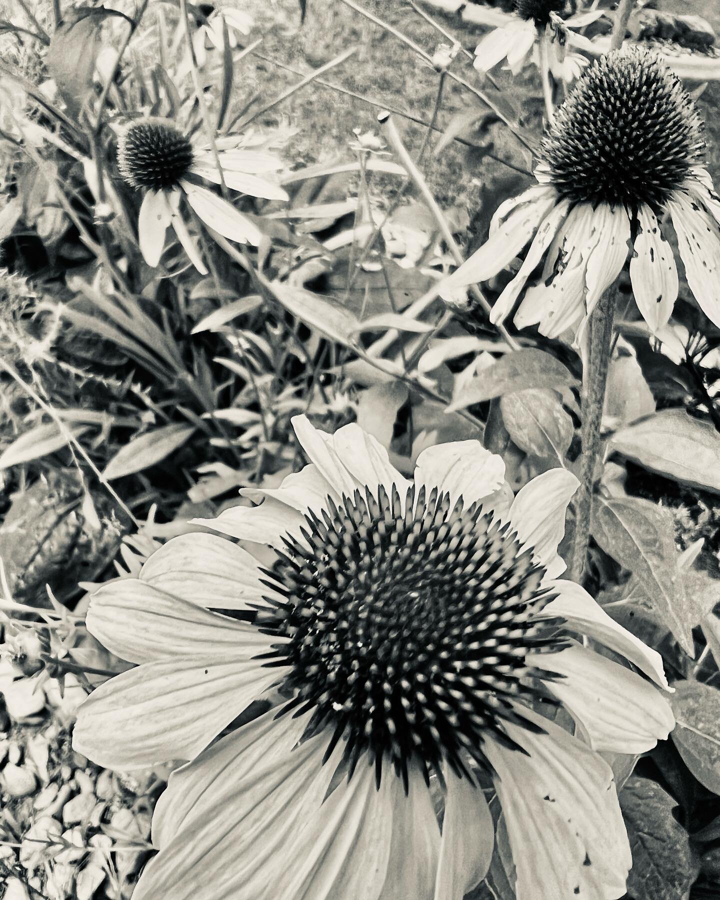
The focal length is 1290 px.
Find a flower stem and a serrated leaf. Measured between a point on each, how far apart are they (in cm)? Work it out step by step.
Flower stem: at (591, 425), depth ≈ 27.7 cm
Serrated leaf: at (646, 556), depth ≈ 27.1 cm
Difference across the image ≈ 3.0 cm
Depth difference = 27.7 − 27.1 = 0.6 cm
Straight-line distance = √(difference across the image² + depth difference²) = √(3.0² + 0.6²) = 3.1 cm
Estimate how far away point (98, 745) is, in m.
0.229
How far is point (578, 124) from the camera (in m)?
0.284
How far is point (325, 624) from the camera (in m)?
0.237
